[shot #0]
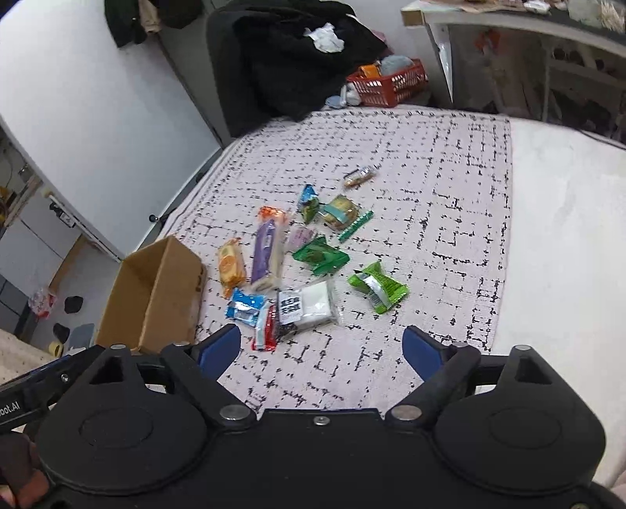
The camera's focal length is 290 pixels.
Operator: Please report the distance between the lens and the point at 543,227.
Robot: 31 cm.
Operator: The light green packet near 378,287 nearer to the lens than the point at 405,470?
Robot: No.
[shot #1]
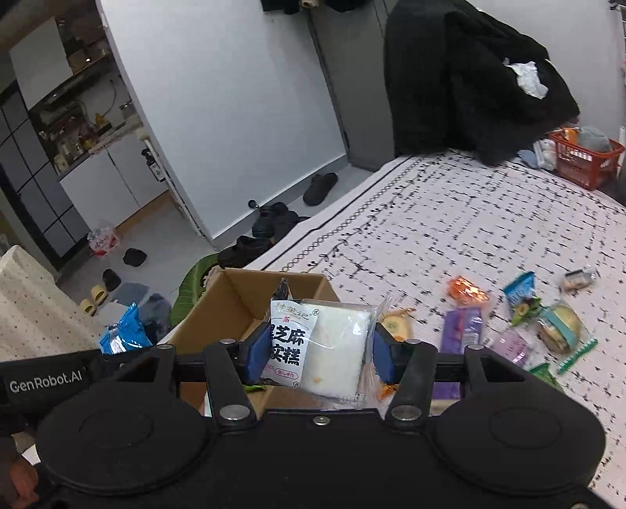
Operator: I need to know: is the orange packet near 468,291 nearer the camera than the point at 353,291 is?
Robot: Yes.
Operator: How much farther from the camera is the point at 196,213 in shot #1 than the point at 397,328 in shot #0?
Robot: 97 cm.
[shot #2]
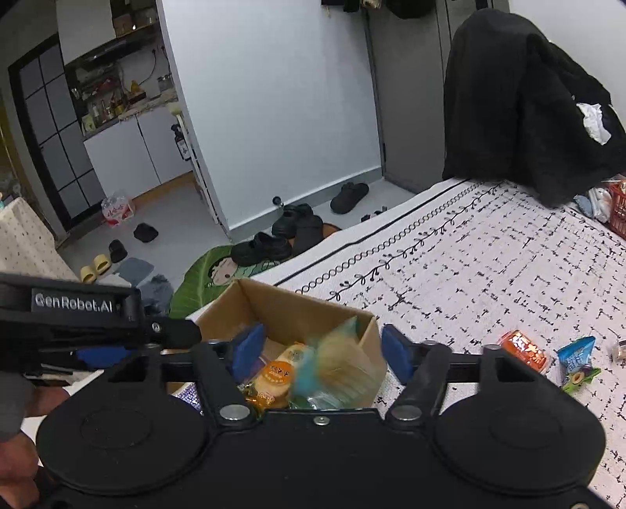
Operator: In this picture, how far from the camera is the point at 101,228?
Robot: 192 cm.
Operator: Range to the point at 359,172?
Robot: 155 cm.
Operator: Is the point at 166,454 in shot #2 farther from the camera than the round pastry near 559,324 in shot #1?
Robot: No.
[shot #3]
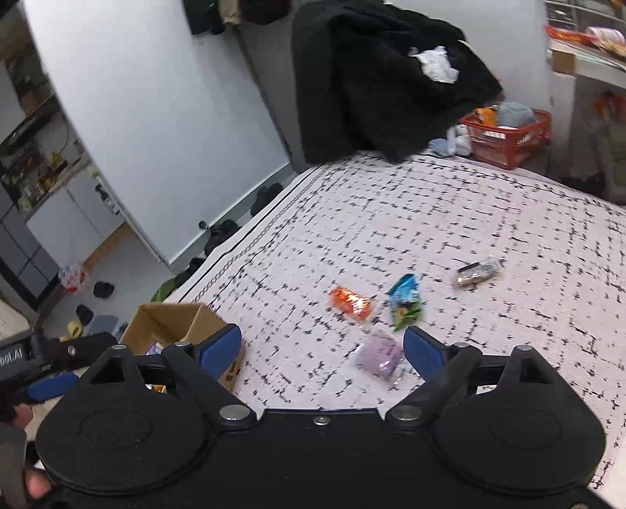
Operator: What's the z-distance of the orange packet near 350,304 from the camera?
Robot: 34 cm.
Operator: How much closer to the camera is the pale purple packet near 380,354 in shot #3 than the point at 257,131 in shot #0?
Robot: 43 cm.
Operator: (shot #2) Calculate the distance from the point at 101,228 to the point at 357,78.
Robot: 222 cm.
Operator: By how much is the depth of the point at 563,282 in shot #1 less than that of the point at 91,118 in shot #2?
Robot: 142 cm.
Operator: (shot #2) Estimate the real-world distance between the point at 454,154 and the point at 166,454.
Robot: 61 cm.
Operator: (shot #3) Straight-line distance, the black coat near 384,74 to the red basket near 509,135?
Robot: 26 cm.
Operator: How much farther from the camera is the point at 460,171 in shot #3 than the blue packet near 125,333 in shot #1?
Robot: 29 cm.
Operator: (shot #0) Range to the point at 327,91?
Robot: 67 cm.
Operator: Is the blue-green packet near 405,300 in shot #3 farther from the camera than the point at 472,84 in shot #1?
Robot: No.
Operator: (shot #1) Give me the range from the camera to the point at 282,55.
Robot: 118 cm.
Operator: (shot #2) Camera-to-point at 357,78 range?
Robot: 126 cm.
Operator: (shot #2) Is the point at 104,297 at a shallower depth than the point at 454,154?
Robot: Yes.
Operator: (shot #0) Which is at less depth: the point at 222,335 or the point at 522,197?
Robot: The point at 222,335.
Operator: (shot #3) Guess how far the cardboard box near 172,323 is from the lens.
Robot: 38 cm.
